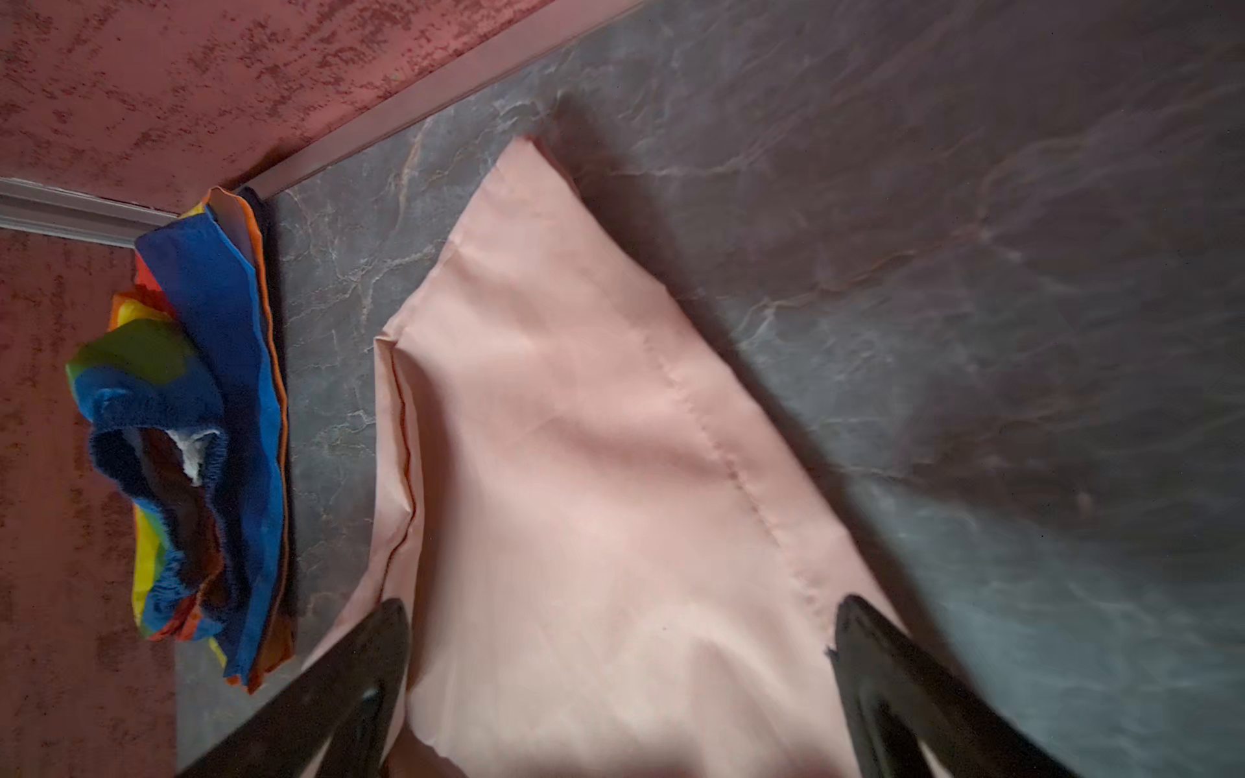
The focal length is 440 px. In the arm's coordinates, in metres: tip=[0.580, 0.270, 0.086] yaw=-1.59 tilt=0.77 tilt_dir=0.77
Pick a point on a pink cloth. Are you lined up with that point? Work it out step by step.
Pink cloth: at (616, 555)
Spot straight below the gripper: (700, 557)
Offset right in the image ≈ -0.028 m
Offset up in the image ≈ -0.004 m
Image right, in the arm's axes = (cos(yaw), sin(yaw)) = (cos(-1.59), sin(-1.59)) = (-0.019, -1.000)
Image up, in the arm's axes = (-sin(yaw), cos(yaw)) = (1.000, -0.019)
Move = offset right · image right + offset up · image up = -0.028 · (-0.019, -1.000) + (-0.004) · (1.000, -0.019) = (-0.003, 0.028) m
New position = tip + move = (0.580, 0.270) + (-0.003, 0.028) = (0.577, 0.298) m
Distance to move = √((-0.003)² + 0.028²) = 0.028 m
Lined up (within 0.02 m)? 0.028 ≥ 0.02, so no
